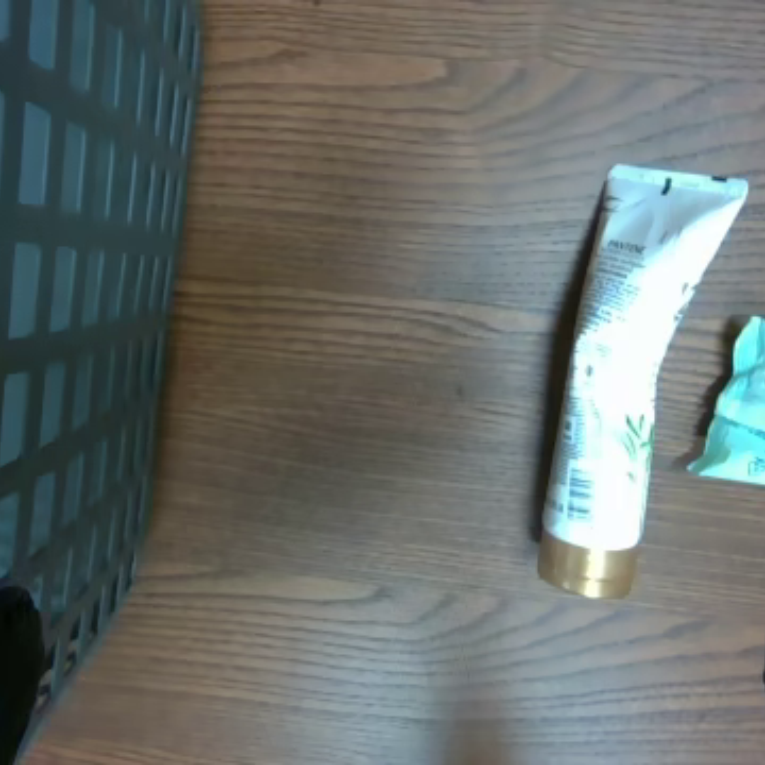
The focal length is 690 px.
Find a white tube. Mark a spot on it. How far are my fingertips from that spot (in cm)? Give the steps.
Where the fingertips would meet: at (386, 628), depth: about 9.5 cm
White tube: at (668, 215), depth: about 30.9 cm
Forward = object depth - fingertip depth = 30.9 - 9.5 = 21.4 cm
Right of the fingertips: about 12.4 cm
Down from the fingertips: about -10.9 cm
Straight-line distance = sqrt(forward^2 + right^2 + down^2) = sqrt(21.4^2 + 12.4^2 + (-10.9)^2) = 27.0 cm
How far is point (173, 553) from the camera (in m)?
0.40
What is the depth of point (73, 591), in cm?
26.6
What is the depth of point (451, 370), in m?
0.37
